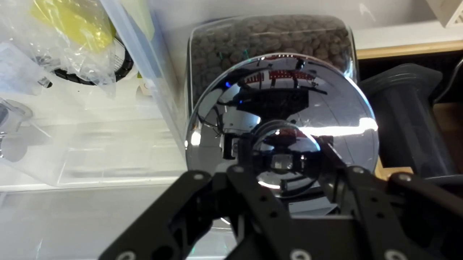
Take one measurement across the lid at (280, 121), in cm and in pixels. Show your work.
Real size ~ 12.2 cm
Edges: (200, 98), (377, 150)
Size in pixels = sqrt((377 - 200)**2 + (150 - 98)**2) = 184 px
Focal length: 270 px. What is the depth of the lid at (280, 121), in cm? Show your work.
Depth = focal length * real size / size in pixels = 270 * 12.2 / 184 = 17.9 cm
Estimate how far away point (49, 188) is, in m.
0.399
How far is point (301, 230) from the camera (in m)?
0.082
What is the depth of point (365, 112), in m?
0.171
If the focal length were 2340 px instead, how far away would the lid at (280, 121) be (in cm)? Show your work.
Depth = focal length * real size / size in pixels = 2340 * 12.2 / 184 = 155.2 cm
